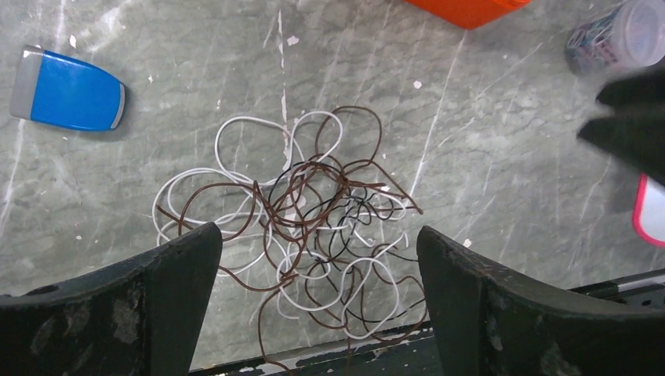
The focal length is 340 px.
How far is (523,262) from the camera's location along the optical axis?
35.6 centimetres

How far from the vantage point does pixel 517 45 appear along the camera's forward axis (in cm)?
31.9

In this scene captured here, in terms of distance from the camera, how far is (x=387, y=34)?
0.28 m

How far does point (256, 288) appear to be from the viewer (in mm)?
275

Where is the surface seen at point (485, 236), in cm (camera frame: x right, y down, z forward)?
(15.3, 4.7, 33.7)

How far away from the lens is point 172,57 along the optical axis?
236mm

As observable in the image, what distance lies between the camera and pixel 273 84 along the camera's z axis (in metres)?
0.26

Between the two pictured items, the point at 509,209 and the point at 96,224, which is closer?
the point at 96,224

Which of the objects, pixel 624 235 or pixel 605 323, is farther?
pixel 624 235

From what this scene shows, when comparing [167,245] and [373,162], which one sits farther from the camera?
[373,162]

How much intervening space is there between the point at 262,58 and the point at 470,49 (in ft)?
0.62

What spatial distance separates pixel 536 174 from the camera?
0.35 metres

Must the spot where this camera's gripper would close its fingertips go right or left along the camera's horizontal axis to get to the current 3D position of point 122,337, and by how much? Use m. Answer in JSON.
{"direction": "left", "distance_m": 0.043}

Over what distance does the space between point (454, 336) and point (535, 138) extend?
1.001 ft

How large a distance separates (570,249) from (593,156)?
10.6 centimetres

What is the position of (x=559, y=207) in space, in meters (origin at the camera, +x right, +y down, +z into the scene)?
(0.246, 0.018, 0.361)

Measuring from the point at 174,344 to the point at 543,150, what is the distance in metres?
0.37

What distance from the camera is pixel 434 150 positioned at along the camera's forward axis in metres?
0.31

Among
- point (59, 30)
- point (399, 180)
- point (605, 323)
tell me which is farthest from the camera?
point (399, 180)

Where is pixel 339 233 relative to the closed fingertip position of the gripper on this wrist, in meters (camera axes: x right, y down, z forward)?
(0.013, 0.019, 0.141)

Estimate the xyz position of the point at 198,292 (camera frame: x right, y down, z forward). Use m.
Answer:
(-0.049, 0.038, 0.124)

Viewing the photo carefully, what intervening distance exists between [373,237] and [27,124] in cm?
26.3

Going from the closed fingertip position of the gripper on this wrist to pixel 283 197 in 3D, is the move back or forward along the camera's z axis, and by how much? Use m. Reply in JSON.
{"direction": "forward", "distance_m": 0.123}

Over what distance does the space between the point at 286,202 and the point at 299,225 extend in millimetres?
23

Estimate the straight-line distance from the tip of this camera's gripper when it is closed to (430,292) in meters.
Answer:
0.05

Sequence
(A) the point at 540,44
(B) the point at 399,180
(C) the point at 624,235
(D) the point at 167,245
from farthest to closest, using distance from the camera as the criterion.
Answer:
(C) the point at 624,235
(A) the point at 540,44
(B) the point at 399,180
(D) the point at 167,245

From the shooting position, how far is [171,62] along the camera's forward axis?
0.24m
